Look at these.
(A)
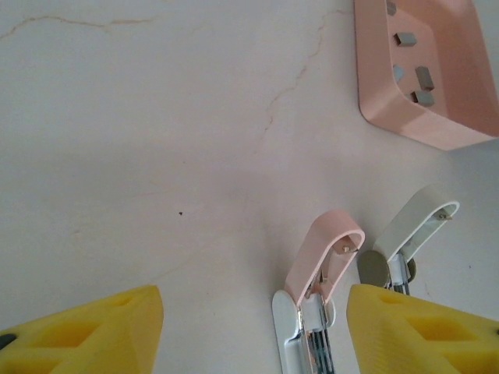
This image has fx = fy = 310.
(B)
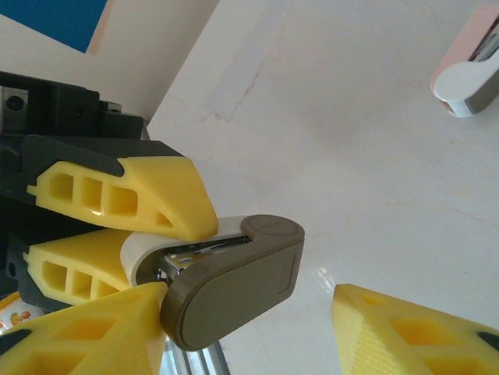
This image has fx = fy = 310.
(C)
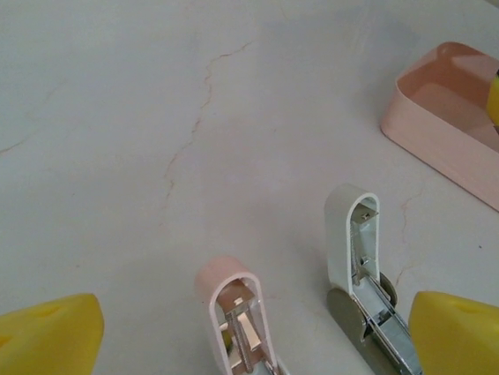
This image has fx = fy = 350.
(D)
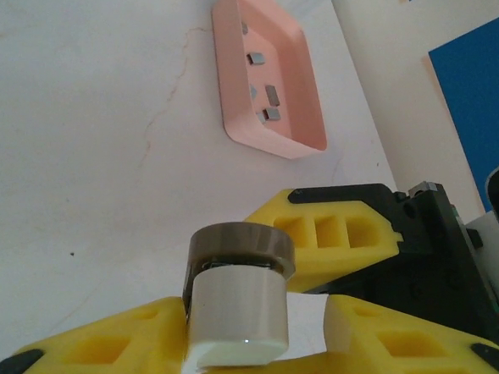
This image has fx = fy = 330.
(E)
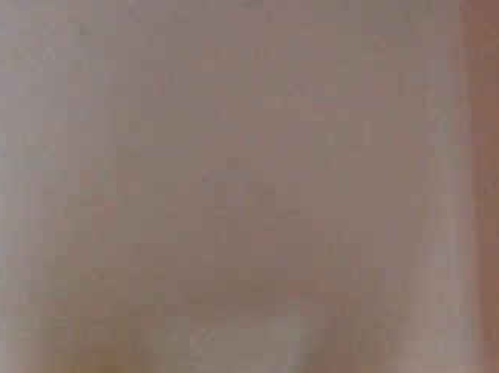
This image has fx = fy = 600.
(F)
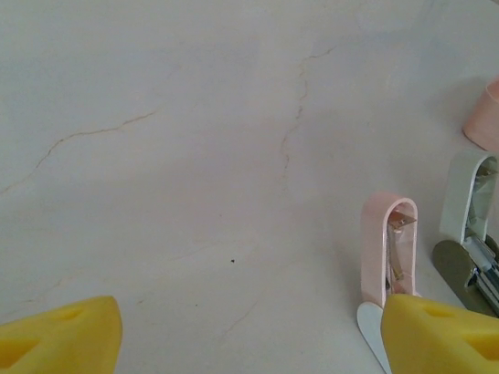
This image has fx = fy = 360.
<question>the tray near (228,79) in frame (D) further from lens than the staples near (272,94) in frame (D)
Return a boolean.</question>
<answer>false</answer>
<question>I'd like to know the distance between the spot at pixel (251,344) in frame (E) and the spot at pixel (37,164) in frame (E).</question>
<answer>1.5in</answer>
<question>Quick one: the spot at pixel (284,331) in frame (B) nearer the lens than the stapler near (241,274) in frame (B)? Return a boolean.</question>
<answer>false</answer>
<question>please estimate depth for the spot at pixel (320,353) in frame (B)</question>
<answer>9.4in</answer>
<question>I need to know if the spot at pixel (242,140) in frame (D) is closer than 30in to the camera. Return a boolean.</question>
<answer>true</answer>
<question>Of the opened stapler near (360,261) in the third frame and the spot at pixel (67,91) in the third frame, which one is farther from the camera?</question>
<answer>the spot at pixel (67,91) in the third frame</answer>
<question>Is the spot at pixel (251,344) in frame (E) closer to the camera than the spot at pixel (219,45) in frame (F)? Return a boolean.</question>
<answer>true</answer>
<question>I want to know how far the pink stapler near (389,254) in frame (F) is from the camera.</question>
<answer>7.0in</answer>
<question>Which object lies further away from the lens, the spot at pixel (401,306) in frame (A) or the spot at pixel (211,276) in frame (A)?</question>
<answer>the spot at pixel (211,276) in frame (A)</answer>
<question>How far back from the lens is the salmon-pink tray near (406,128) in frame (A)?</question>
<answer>10.3in</answer>
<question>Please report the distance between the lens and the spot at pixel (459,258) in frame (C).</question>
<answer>8.9in</answer>
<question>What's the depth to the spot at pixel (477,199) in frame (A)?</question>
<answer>11.6in</answer>
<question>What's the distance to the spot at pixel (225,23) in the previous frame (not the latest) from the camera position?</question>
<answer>2.5in</answer>
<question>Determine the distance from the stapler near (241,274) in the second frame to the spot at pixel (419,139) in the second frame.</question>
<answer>7.4in</answer>
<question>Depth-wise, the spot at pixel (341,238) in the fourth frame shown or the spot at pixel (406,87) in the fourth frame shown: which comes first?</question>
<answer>the spot at pixel (341,238) in the fourth frame shown</answer>
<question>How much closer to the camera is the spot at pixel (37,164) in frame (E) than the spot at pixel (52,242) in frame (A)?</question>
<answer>3.2in</answer>
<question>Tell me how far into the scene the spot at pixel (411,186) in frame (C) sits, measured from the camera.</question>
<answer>10.2in</answer>
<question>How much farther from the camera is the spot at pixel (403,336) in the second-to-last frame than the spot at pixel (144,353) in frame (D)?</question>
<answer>1.0in</answer>
